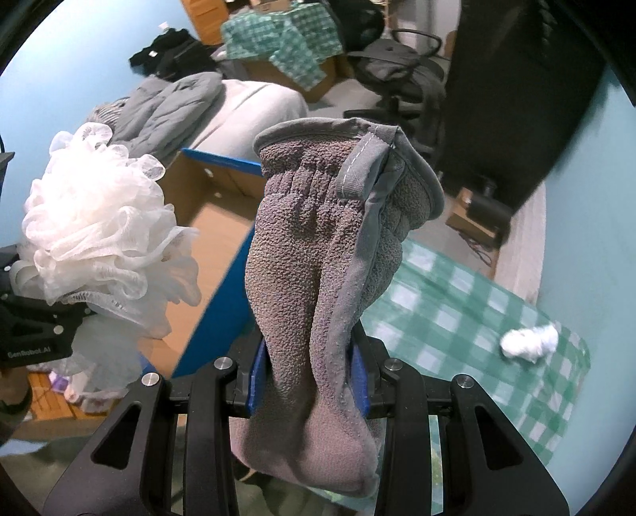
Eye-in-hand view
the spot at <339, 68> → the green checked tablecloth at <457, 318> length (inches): 79.8
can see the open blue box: yes
